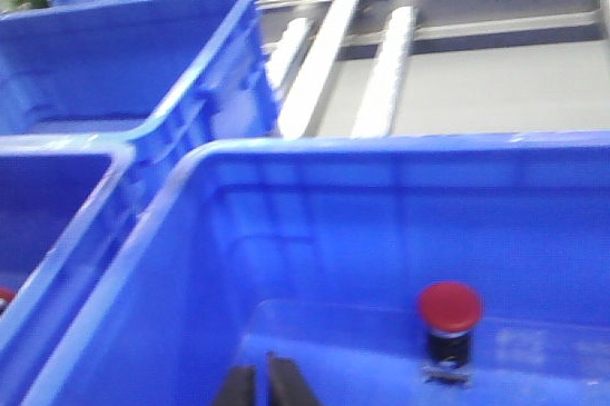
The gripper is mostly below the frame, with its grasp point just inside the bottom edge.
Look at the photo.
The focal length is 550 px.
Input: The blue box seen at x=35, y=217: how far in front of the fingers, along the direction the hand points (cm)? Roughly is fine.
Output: around 39 centimetres
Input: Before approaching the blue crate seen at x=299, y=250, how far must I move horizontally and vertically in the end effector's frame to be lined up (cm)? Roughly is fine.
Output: 3 centimetres to the right, then 8 centimetres down
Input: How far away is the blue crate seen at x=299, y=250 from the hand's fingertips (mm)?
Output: around 314 millimetres
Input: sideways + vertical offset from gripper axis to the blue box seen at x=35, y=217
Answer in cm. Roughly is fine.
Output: 20 centimetres to the left, then 8 centimetres down
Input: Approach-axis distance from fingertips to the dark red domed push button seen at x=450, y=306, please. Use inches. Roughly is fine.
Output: around 8 inches
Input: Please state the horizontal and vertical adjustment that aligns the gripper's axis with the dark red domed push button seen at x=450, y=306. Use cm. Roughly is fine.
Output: 12 centimetres to the right, then 8 centimetres down
